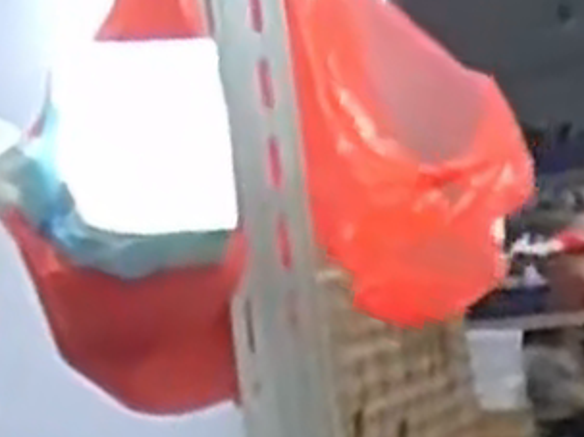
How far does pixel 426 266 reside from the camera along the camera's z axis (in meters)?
0.665

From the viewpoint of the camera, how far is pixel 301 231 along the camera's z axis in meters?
0.702

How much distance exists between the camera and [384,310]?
70.2 cm

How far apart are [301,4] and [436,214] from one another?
0.120 m

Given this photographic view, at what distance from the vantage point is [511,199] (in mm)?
640

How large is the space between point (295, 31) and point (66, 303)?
162 millimetres

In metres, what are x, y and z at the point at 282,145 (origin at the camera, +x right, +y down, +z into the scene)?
(-0.004, -0.034, 0.700)

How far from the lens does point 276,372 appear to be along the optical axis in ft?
2.321

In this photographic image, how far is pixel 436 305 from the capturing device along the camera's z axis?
2.262 ft

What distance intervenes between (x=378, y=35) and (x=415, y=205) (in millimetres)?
88

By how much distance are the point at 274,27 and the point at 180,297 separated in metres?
0.135

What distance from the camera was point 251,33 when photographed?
2.305ft

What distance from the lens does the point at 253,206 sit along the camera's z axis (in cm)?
69.3

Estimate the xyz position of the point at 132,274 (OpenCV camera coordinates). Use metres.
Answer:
(-0.065, 0.023, 0.611)

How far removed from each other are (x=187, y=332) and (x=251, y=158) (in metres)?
0.090

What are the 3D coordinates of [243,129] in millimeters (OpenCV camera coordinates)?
(-22, -41, 695)

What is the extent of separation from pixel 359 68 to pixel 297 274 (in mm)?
104

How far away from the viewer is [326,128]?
2.155ft
